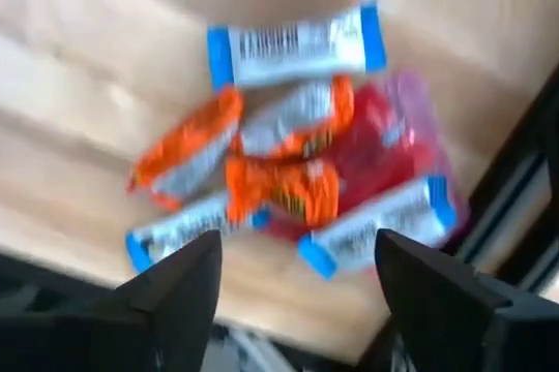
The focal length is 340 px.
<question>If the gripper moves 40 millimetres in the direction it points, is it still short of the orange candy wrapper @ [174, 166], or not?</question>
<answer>yes</answer>
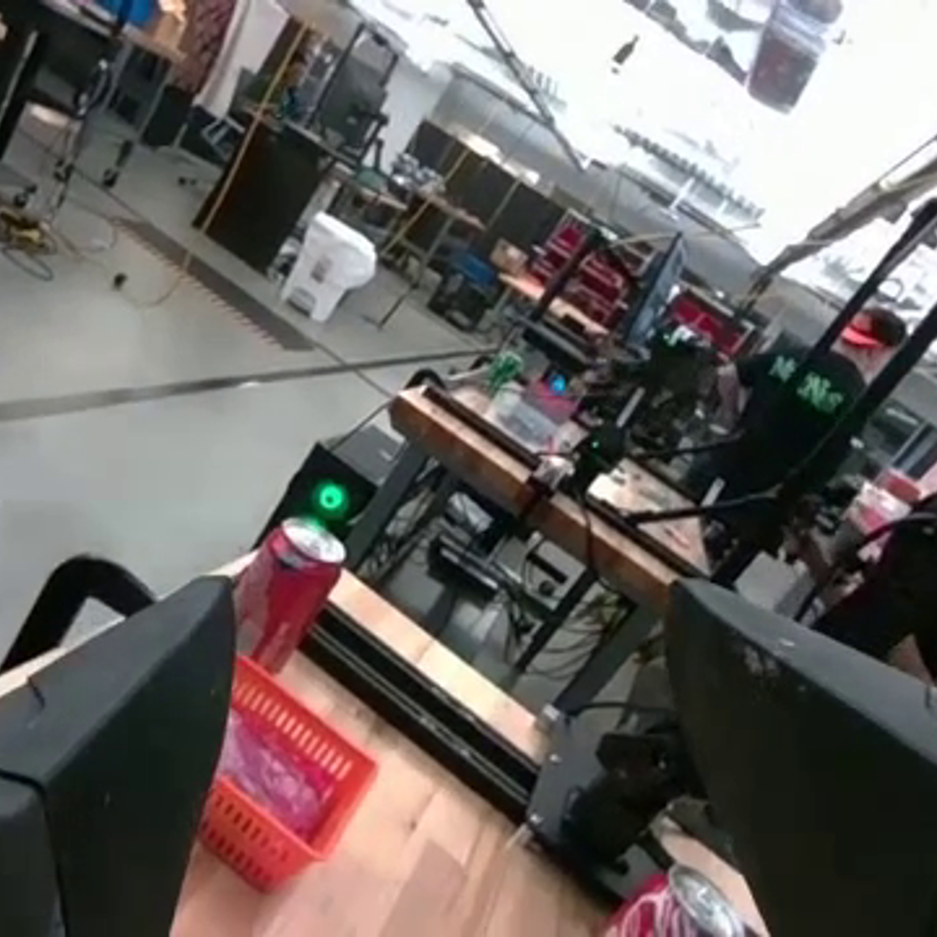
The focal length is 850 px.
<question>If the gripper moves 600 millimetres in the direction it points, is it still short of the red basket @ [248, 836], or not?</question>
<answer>no</answer>
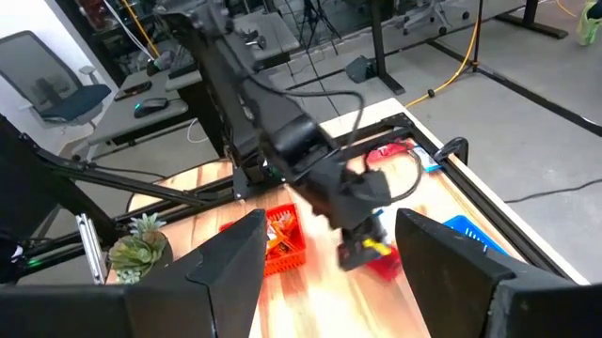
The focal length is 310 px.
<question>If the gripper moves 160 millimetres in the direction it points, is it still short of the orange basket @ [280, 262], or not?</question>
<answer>yes</answer>
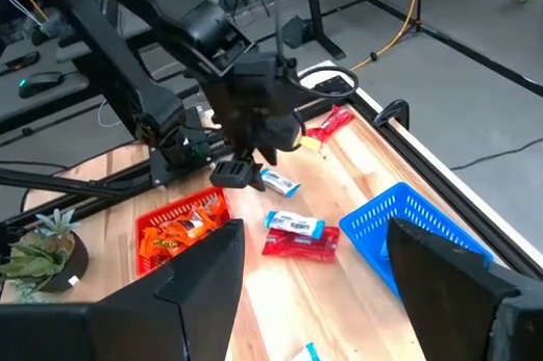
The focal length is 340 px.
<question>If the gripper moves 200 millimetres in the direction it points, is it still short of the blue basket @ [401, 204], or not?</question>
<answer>yes</answer>
